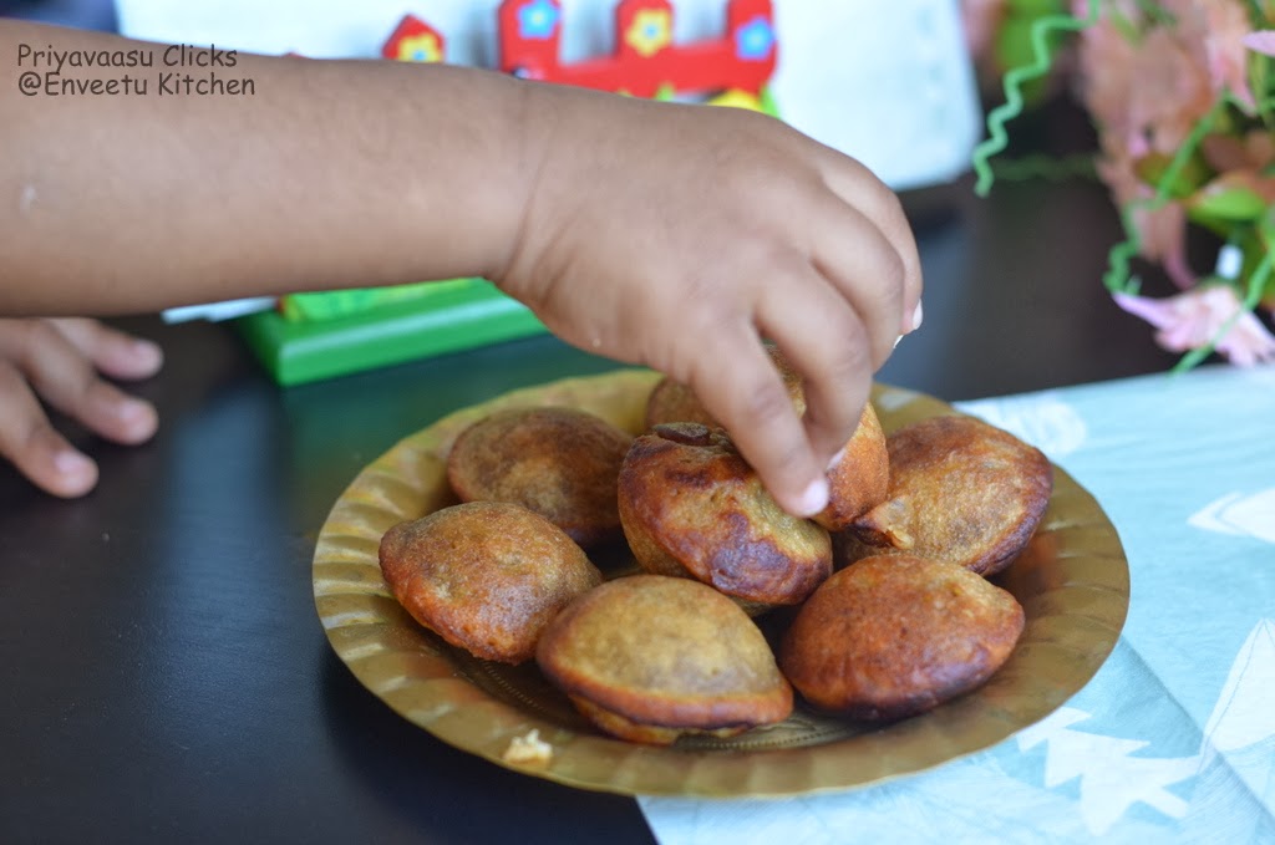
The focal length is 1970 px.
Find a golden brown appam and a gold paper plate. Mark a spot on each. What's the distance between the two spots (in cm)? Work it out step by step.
Golden brown appam: pixel (663, 662), depth ≈ 37.6 cm
Gold paper plate: pixel (735, 767), depth ≈ 36.9 cm
Offset across the image ≈ 2.3 cm
Depth offset = 37.6 - 36.9 = 0.7 cm
Straight-line distance = √(offset across the image² + depth offset²) = √(2.3² + 0.7²) = 2.4 cm
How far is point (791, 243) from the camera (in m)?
0.392
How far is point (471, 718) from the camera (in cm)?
37.8
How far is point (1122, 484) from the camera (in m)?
0.514
